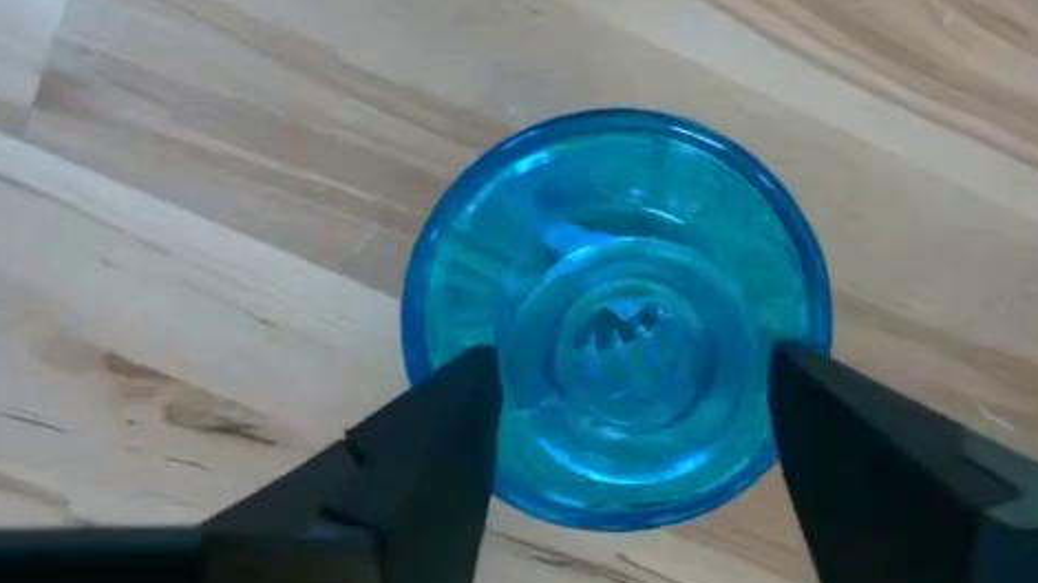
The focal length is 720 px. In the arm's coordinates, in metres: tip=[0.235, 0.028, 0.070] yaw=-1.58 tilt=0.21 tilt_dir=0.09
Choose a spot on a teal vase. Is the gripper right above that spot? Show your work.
Teal vase: at (617, 314)
Going straight down, the gripper lands at: (633, 363)
Offset right in the picture ≈ -0.003 m
Offset up in the picture ≈ 0.007 m
Picture right, in the arm's axes = (cos(yaw), sin(yaw)) = (cos(-1.58), sin(-1.58)) = (-0.009, -1.000)
Picture up, in the arm's axes = (-sin(yaw), cos(yaw)) = (1.000, -0.009)
Move = offset right × picture right + offset up × picture up = -0.003 × (-0.009, -1.000) + 0.007 × (1.000, -0.009) = (0.007, 0.003) m
Target = tip + move = (0.235, 0.028) + (0.007, 0.003) = (0.242, 0.031) m
Distance to move = √(0.007² + 0.003²) = 0.008 m
Lined up (within 0.02 m)? 0.008 < 0.02, so yes
